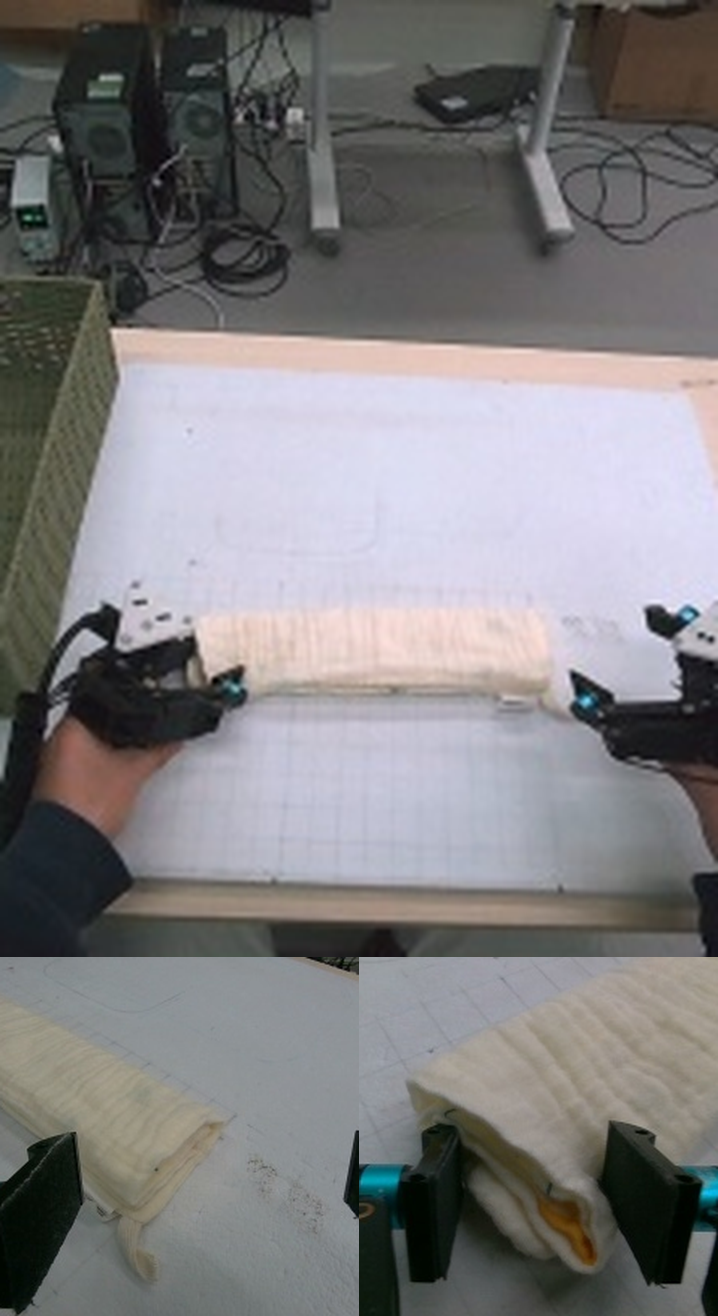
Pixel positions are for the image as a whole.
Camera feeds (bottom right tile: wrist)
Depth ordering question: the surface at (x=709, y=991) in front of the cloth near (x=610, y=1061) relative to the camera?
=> no
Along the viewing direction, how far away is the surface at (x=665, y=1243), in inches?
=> 2.7
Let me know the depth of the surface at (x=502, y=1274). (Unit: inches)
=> 3.9
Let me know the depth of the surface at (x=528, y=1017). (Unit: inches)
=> 4.3
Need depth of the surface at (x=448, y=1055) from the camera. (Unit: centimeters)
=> 9.4
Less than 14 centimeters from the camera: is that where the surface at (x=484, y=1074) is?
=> yes
